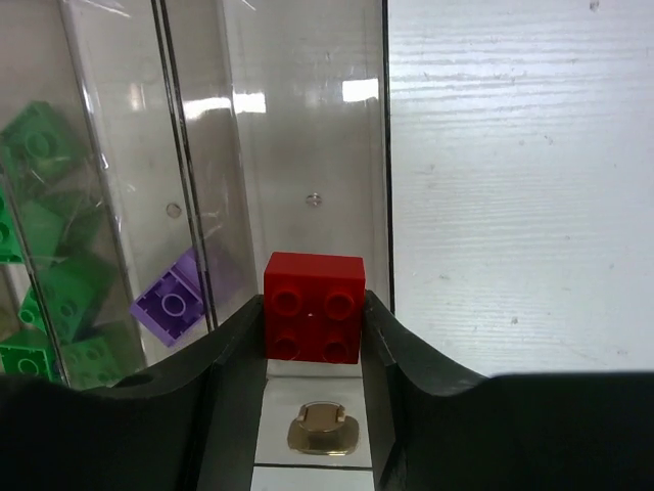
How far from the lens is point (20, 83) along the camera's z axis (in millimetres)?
210

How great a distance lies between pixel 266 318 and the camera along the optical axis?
0.434 feet

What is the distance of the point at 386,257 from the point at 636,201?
0.125 meters

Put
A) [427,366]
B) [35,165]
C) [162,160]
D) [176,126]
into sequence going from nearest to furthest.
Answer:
[427,366], [176,126], [35,165], [162,160]

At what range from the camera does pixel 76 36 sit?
200mm

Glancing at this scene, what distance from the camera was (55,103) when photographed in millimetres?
211

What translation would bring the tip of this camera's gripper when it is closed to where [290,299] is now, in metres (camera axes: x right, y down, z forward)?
(-0.007, -0.003, -0.019)

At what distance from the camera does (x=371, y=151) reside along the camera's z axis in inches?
7.98

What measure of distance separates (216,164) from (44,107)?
0.339ft

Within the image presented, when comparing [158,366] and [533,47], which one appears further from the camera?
[533,47]

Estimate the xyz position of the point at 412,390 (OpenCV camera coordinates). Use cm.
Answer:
(1.3, 2.2, 6.3)

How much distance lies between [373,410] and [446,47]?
6.46 inches

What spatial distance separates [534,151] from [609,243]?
6.3 centimetres

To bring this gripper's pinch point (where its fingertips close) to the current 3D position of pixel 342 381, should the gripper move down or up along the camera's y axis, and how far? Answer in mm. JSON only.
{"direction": "down", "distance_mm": 60}

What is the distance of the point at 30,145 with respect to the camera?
180 mm

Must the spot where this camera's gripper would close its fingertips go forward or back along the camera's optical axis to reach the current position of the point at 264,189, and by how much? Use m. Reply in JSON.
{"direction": "forward", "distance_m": 0.065}

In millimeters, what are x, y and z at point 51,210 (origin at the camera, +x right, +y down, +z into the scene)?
(-128, -18, 185)

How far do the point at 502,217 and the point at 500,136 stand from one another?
0.040 m

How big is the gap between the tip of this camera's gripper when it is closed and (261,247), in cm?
8.4

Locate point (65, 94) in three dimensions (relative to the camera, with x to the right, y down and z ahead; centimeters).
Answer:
(-13.8, -8.0, 20.9)

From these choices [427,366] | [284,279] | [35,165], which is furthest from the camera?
[35,165]

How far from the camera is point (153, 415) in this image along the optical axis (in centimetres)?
5.2

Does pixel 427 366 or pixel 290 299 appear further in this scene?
pixel 290 299

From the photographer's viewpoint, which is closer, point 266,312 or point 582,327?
point 266,312

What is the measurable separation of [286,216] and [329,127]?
0.169 ft

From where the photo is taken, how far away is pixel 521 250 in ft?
0.687

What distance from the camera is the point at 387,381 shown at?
0.073 metres
